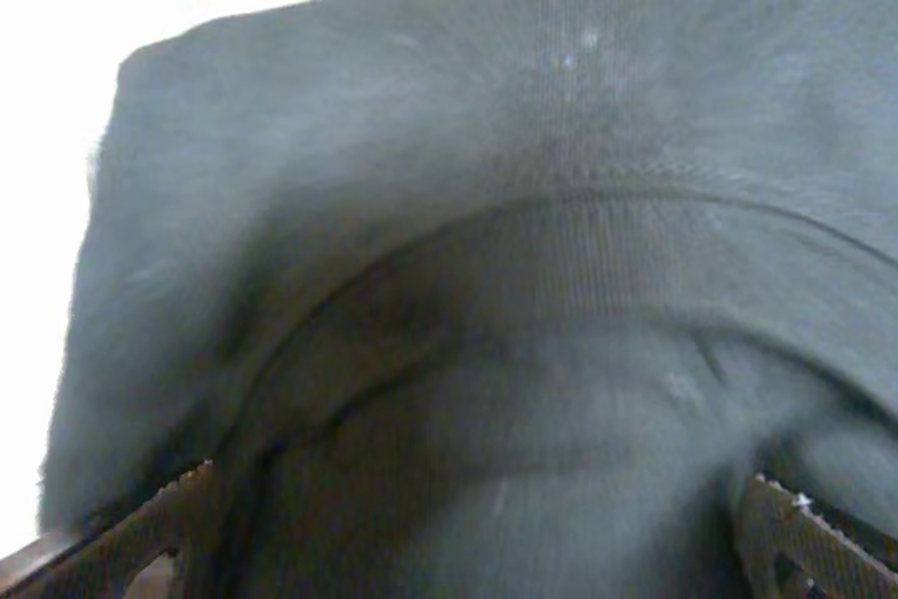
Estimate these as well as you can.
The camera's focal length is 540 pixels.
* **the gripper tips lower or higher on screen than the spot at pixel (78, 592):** Higher.
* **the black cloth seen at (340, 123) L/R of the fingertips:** Left.
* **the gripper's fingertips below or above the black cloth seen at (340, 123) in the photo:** Below.
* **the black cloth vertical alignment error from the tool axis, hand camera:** Up 5.4 cm.
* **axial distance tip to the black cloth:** 5.8 cm.
